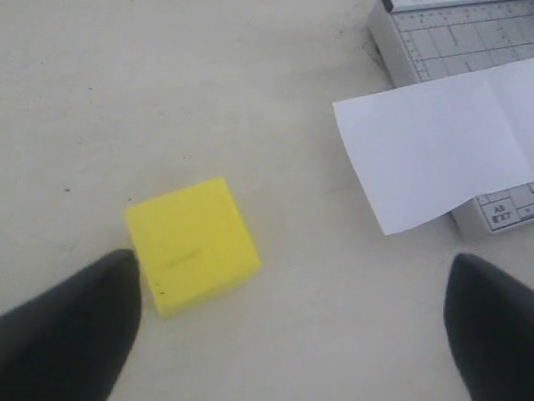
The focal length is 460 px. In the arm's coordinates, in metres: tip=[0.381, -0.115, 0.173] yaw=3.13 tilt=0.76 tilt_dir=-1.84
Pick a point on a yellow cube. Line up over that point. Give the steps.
Yellow cube: at (196, 252)
Spot straight below the gripper: (215, 331)
Gap right in the picture ≈ -0.020 m
Gap up in the picture ≈ 0.039 m
Picture right, in the arm's axes = (cos(yaw), sin(yaw)) = (cos(3.13), sin(3.13)) = (-1.000, 0.012)
Picture up, in the arm's axes = (-sin(yaw), cos(yaw)) = (-0.012, -1.000)
Move = gap right × picture right + gap up × picture up = -0.020 × (-1.000, 0.012) + 0.039 × (-0.012, -1.000) = (0.020, -0.039) m
Goal = tip + move = (0.381, -0.115) + (0.020, -0.039) = (0.401, -0.154) m
Length of the move = √(0.020² + (-0.039)²) = 0.044 m
Lined up to begin with (within 0.02 m)? 0.044 ≥ 0.02, so no
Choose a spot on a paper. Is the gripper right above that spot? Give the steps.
Paper: at (433, 144)
Spot straight below the gripper: (215, 331)
Gap right in the picture ≈ 0.154 m
Gap up in the picture ≈ 0.142 m
Picture right, in the arm's axes = (cos(yaw), sin(yaw)) = (cos(3.13), sin(3.13)) = (-1.000, 0.012)
Picture up, in the arm's axes = (-sin(yaw), cos(yaw)) = (-0.012, -1.000)
Move = gap right × picture right + gap up × picture up = 0.154 × (-1.000, 0.012) + 0.142 × (-0.012, -1.000) = (-0.156, -0.140) m
Goal = tip + move = (0.381, -0.115) + (-0.156, -0.140) = (0.225, -0.255) m
Length of the move = √((-0.156)² + (-0.140)²) = 0.210 m
Lined up (within 0.02 m)? 0.210 ≥ 0.02, so no
